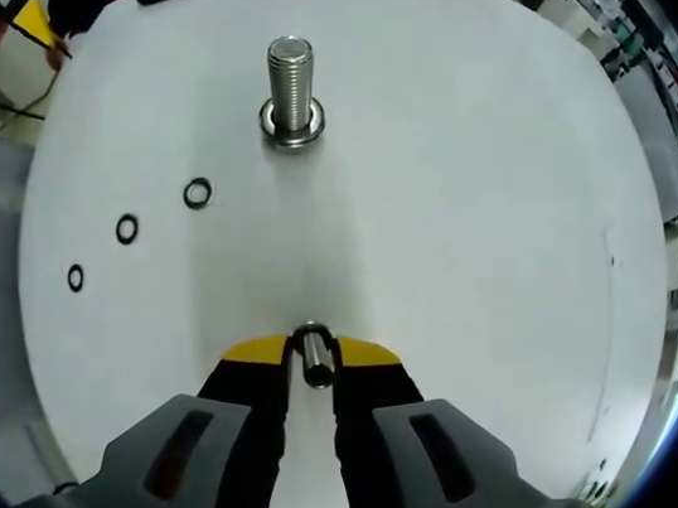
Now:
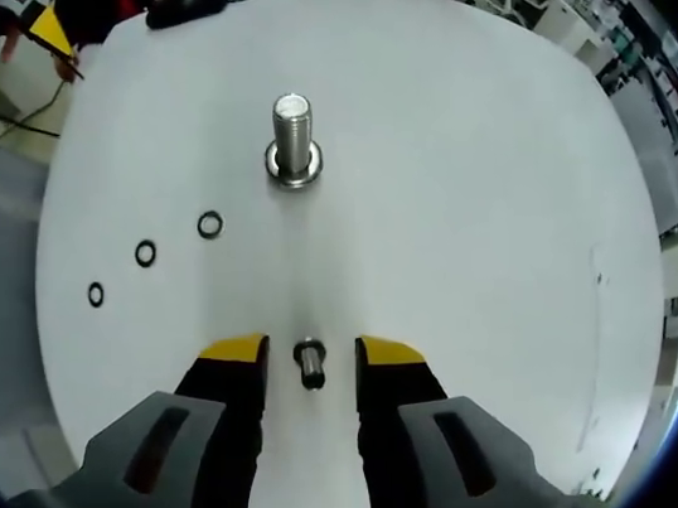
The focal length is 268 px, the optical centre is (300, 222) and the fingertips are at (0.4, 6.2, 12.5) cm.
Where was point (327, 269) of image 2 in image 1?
[330, 240]
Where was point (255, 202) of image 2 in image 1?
[248, 166]
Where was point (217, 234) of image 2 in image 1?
[205, 203]
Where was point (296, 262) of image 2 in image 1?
[295, 233]
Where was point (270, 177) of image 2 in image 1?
[265, 136]
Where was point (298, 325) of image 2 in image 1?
[297, 306]
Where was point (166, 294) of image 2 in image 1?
[149, 273]
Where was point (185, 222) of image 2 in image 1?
[171, 193]
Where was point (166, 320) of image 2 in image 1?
[149, 303]
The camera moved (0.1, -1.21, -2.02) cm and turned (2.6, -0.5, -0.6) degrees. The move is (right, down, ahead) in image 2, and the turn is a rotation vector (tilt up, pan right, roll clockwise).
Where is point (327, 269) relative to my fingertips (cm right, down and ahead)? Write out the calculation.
Same point in image 1: (330, 240)
Lens distortion: small
Without the rotation = (330, 240) rotated by (-2.6, 0.5, 0.6) degrees = (332, 253)
Disparity in y = 253 - 269 = -16 px
Pixels from centre = 253 - 222 = 31 px
Depth = (focal length × move down - pixels from centre × move ahead) / disparity = (268 × (-1.21) - 31 × (-2.02)) / (-16) = (-324.28 - (-62.62)) / (-16) = -261.66 / (-16) = 16.4 cm
Right of the camera = (x - centre x) × depth / focal length = (327 - 300) × 16.4 / 268 = 1.7 cm
Down from the camera = (y - centre y) × depth / focal length = (269 - 222) × 16.4 / 268 = 2.9 cm
From the fingertips = (right, down, depth) - fingertips = (1.7, 2.9, 16.4) - (0.4, 6.2, 12.5) = (1.3, -3.3, 3.9) cm
Is that point where the fingertips would close? no
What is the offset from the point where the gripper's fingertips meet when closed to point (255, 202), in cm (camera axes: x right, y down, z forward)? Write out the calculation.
Same point in image 1: (248, 166)
Lens distortion: small
Without the rotation = (248, 166) rotated by (-2.6, 0.5, 0.6) degrees = (251, 178)
Disparity in y = 178 - 202 = -24 px
Pixels from centre = 178 - 222 = -44 px
Depth = (focal length × move down - pixels from centre × move ahead) / disparity = (268 × (-1.21) - (-44) × (-2.02)) / (-24) = (-324.28 - 88.88) / (-24) = -413.16 / (-24) = 17.2 cm
Right of the camera = (x - centre x) × depth / focal length = (255 - 300) × 17.2 / 268 = -2.9 cm
Down from the camera = (y - centre y) × depth / focal length = (202 - 222) × 17.2 / 268 = -1.3 cm
From the fingertips = (right, down, depth) - fingertips = (-2.9, -1.3, 17.2) - (0.4, 6.2, 12.5) = (-3.3, -7.5, 4.7) cm
Is that point where the fingertips would close? no
